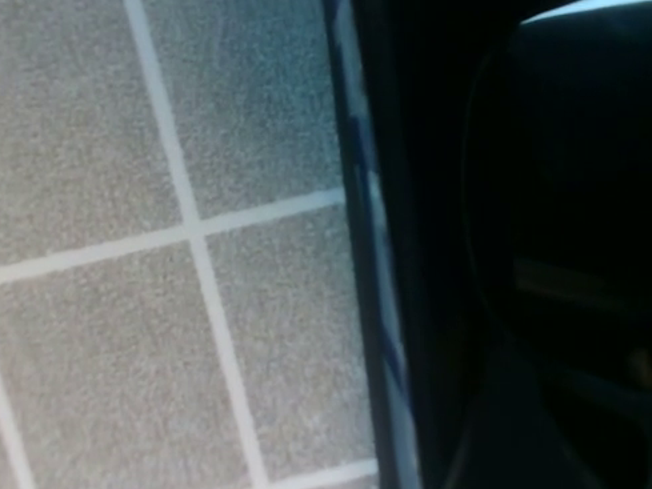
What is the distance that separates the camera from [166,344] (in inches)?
5.66

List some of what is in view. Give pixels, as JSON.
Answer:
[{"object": "glasses", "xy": [607, 171]}]

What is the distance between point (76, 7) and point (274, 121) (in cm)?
3.7

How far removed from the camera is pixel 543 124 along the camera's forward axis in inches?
5.31

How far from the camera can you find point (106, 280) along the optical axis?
5.57 inches

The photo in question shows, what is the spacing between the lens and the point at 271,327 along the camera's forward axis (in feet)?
0.473

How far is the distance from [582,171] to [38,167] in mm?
92

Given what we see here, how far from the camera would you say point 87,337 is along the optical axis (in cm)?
14.3

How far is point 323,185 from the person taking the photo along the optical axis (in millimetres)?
141

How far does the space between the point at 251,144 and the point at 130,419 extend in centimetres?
5.4

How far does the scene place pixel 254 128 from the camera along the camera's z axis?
0.139 metres

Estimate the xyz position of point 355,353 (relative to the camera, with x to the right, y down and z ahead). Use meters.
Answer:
(0.005, 0.020, 0.146)

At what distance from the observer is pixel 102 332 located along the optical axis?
0.469ft

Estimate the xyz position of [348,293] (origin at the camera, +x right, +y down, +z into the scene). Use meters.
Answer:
(0.004, 0.009, 0.144)

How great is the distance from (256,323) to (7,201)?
0.047m
